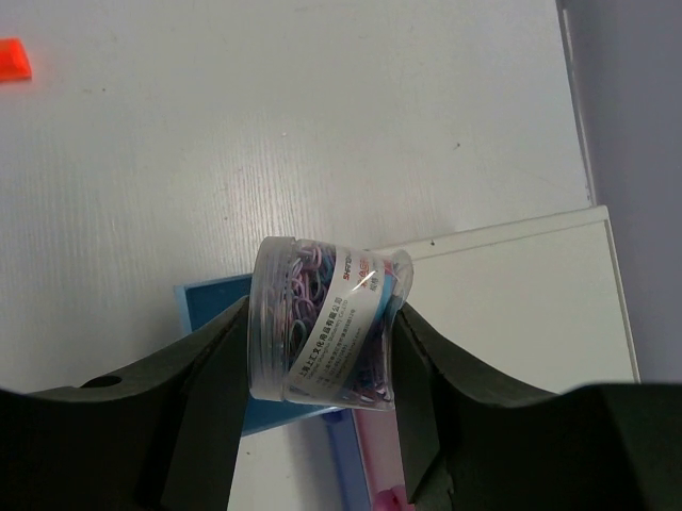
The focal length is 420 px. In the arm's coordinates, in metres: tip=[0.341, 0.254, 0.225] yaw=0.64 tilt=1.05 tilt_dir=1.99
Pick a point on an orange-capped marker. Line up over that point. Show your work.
Orange-capped marker: at (19, 69)
Going straight down, the gripper lands at: (323, 308)
Error right in the picture ≈ -0.164 m
Error up in the picture ≈ 0.166 m
Picture right, in the arm's axes = (cos(yaw), sin(yaw)) = (cos(0.64), sin(0.64)) = (0.802, 0.597)
Picture up, in the arm's axes = (-sin(yaw), cos(yaw)) = (-0.597, 0.802)
Move = error right × picture right + error up × picture up = -0.164 × (0.802, 0.597) + 0.166 × (-0.597, 0.802) = (-0.231, 0.035) m
New position = tip + move = (0.341, 0.254) + (-0.231, 0.035) = (0.110, 0.289) m
Length of the move = √((-0.231)² + 0.035²) = 0.234 m
Already lined up (within 0.02 m)? 0.234 ≥ 0.02, so no
